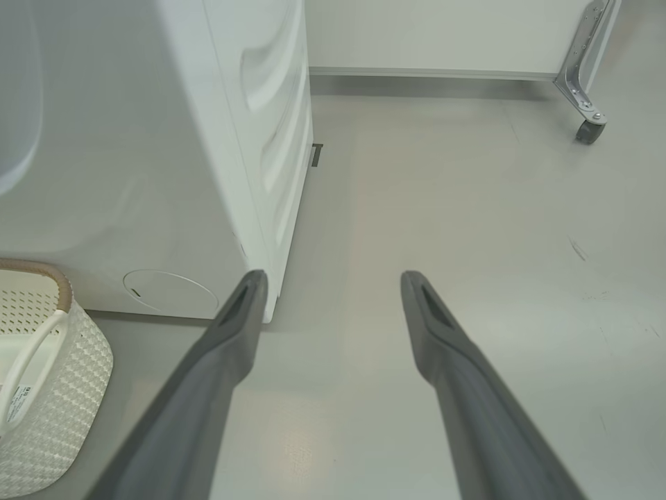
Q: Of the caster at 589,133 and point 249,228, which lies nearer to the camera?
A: point 249,228
